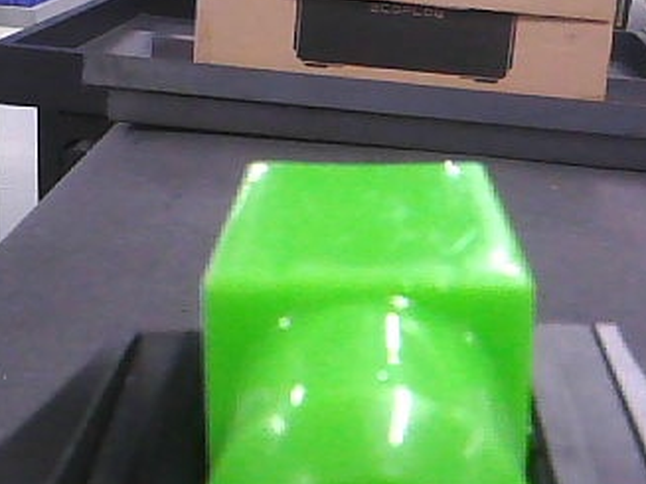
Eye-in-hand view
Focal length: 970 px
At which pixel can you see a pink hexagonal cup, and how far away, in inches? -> No pink hexagonal cup in view, so I can't say.
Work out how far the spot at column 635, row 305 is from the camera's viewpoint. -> Approximately 30 inches.
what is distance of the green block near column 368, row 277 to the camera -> Around 4 inches.
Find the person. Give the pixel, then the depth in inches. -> I can't see the person here.
